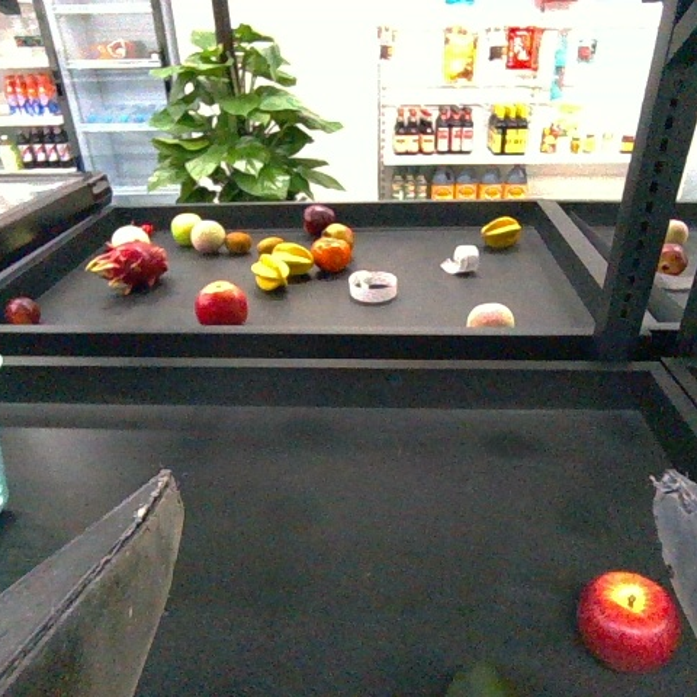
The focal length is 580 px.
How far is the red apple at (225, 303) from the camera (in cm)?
100.4
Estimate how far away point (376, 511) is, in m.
0.659
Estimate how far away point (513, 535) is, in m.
0.625
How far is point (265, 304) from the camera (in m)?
1.118
